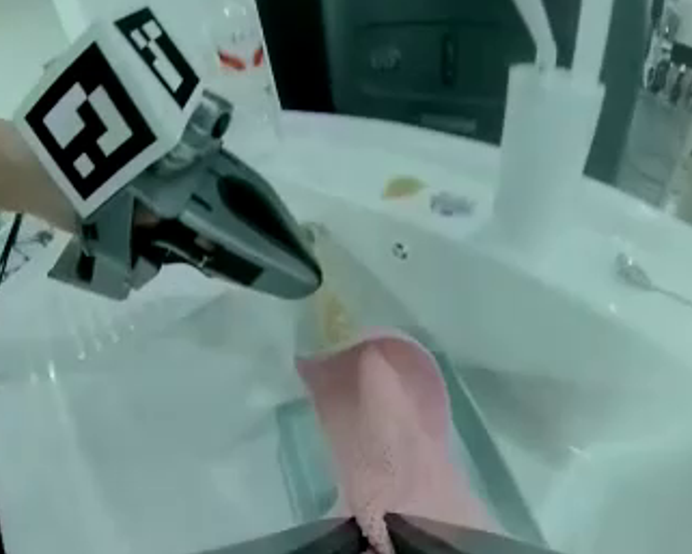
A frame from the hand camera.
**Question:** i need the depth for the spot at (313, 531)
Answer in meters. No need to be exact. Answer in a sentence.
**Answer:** Seen from the camera, the spot at (313, 531) lies at a depth of 0.08 meters.

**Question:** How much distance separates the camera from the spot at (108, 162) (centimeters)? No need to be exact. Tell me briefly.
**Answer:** The spot at (108, 162) sits 13 centimeters from the camera.

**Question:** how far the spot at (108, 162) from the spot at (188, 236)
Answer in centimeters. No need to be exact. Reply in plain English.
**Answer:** Straight-line distance, the spot at (108, 162) to the spot at (188, 236): 6 centimeters.

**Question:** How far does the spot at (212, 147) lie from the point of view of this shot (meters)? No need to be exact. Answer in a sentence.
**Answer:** The estimated depth of the spot at (212, 147) from the camera is 0.20 meters.

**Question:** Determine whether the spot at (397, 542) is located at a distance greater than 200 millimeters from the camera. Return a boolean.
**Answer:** False

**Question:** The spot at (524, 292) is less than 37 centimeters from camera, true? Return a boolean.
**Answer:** True

